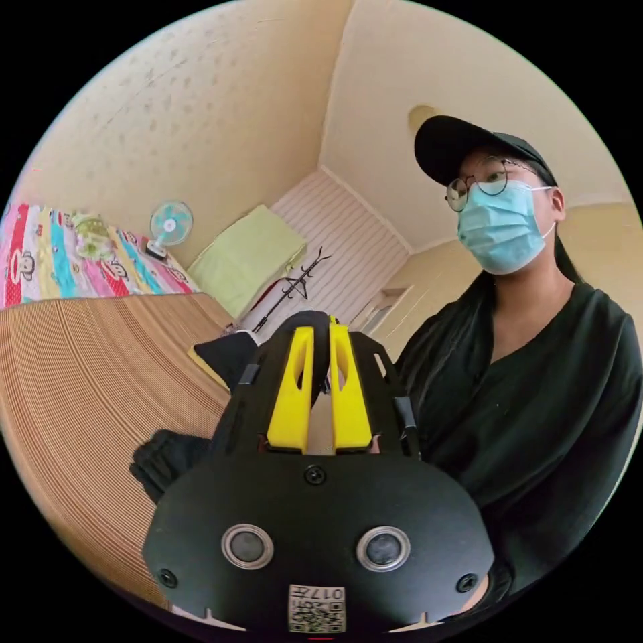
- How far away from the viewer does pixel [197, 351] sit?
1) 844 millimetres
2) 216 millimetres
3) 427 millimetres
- 1
